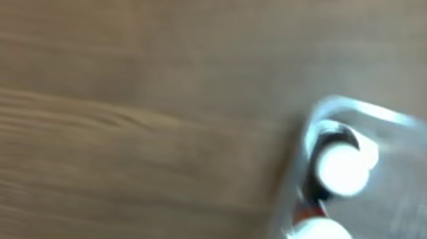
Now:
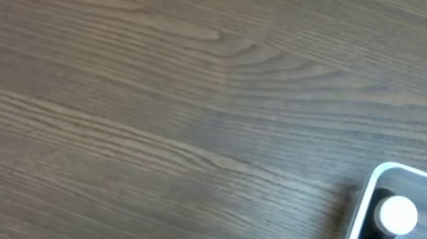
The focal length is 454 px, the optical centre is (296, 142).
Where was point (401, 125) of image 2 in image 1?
[361, 40]
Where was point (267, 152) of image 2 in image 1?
[199, 97]
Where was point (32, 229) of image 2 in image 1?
out of view
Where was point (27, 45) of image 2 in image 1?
out of view
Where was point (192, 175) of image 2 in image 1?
[114, 139]
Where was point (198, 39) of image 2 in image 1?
out of view
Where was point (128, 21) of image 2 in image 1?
out of view
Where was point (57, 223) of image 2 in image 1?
out of view
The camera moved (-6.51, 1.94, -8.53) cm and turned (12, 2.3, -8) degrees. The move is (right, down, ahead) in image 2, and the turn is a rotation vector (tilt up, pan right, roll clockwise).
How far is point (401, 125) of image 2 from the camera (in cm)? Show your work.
Same point in image 1: (361, 40)
Lens distortion: small
With the camera's turn undone = (361, 40) rotated by (-12, -2.3, 8) degrees = (348, 145)
Parallax in x = 348 - 401 = -53 px
Pixels from centre = 348 - 296 = 52 px
Depth = (focal length · move right - pixels from centre · move ahead) / parallax = (454 · (-6.51) - 52 · (-8.53)) / (-53) = (-2955.54 - (-443.56)) / (-53) = -2511.98 / (-53) = 47.4 cm
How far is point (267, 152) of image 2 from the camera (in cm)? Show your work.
Same point in image 1: (199, 97)
Lens distortion: small
With the camera's turn undone = (199, 97) rotated by (-12, -2.3, 8) degrees = (181, 178)
Parallax in x = 181 - 267 = -86 px
Pixels from centre = 181 - 296 = -115 px
Depth = (focal length · move right - pixels from centre · move ahead) / parallax = (454 · (-6.51) - (-115) · (-8.53)) / (-86) = (-2955.54 - 980.95) / (-86) = -3936.49 / (-86) = 45.8 cm
